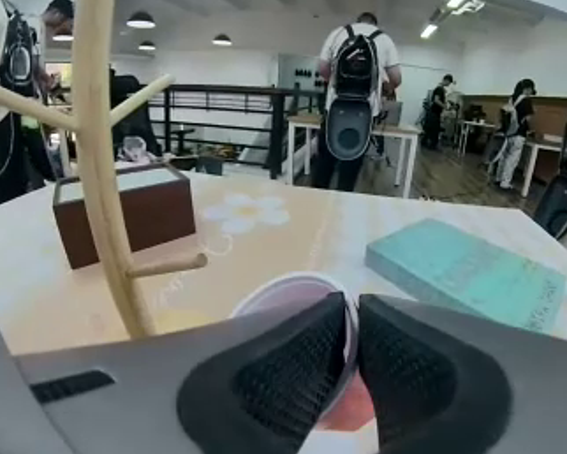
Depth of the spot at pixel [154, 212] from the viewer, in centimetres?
The depth is 41.8 cm.
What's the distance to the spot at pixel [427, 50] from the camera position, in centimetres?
Roughly 382.7 cm from the viewpoint.
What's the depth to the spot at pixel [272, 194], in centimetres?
Close to 63.7 cm.
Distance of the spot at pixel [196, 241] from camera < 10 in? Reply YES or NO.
NO
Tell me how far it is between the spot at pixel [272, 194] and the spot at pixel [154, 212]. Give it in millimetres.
My estimate is 286 mm.
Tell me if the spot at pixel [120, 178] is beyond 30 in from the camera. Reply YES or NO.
NO
